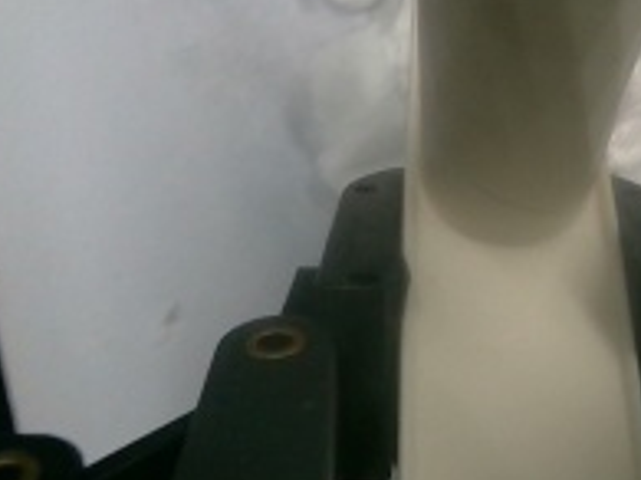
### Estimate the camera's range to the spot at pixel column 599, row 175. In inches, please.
Approximately 3.7 inches

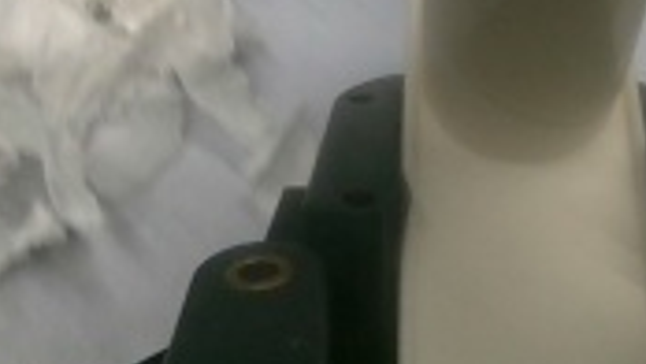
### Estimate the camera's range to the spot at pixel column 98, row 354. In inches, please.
Approximately 6.3 inches

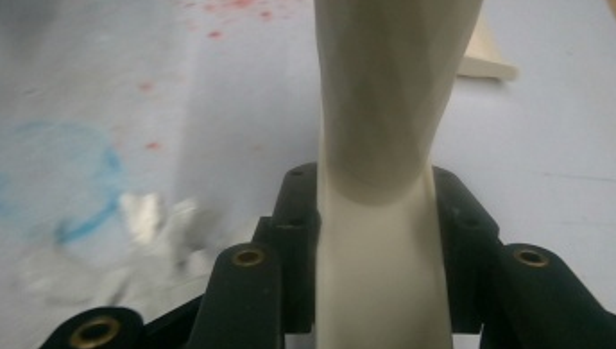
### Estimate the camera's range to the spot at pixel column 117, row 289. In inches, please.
Approximately 5.2 inches

